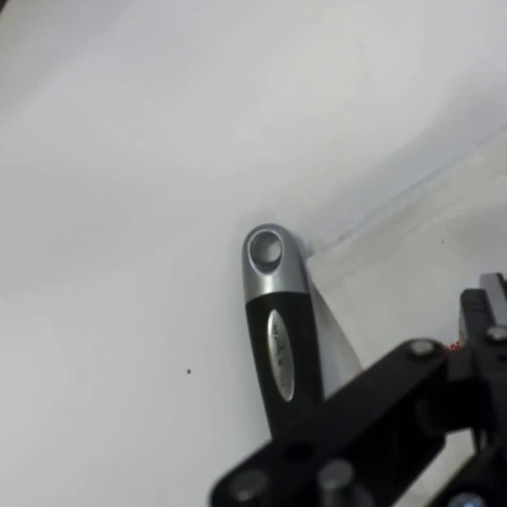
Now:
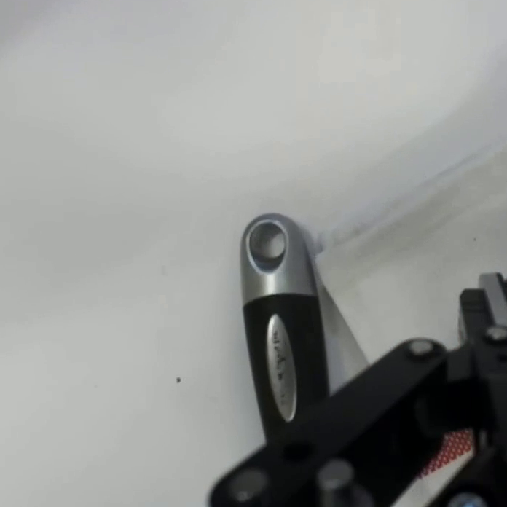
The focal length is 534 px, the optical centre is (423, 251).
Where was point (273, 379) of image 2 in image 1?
[274, 366]
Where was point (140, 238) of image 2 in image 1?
[154, 248]
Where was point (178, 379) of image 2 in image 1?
[188, 371]
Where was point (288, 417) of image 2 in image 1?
[287, 397]
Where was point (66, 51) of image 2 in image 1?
[88, 89]
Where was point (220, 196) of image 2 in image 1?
[223, 210]
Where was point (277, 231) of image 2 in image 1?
[274, 238]
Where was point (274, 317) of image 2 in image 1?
[273, 312]
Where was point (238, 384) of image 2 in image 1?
[242, 374]
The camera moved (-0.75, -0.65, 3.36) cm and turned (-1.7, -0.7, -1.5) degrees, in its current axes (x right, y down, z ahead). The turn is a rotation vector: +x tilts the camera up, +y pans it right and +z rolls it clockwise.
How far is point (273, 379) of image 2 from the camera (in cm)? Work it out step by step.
In image 1: (274, 366)
Lens distortion: small
With the camera's turn undone = (274, 366) rotated by (1.7, 0.7, 1.5) degrees = (279, 345)
Parallax in y = 345 − 379 = -34 px
Pixels from centre = 345 − 251 = 94 px
Depth = (focal length × move down − pixels from centre × move ahead) ÷ parallax = (534 × (-0.65) − 94 × 3.36) ÷ (-34) = (-347.1 − 315.84) ÷ (-34) = -662.94 ÷ (-34) = 19.5 cm
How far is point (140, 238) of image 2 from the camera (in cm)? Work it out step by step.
In image 1: (154, 248)
Lens distortion: small
With the camera's turn undone = (154, 248) rotated by (1.7, 0.7, 1.5) degrees = (162, 225)
Parallax in x = 162 − 140 = 22 px
Pixels from centre = 162 − 423 = -261 px
Depth = (focal length × move right − pixels from centre × move ahead) ÷ parallax = (534 × (-0.75) − (-261) × 3.36) ÷ 22 = (-400.5 − (-876.96)) ÷ 22 = 476.46 ÷ 22 = 21.7 cm
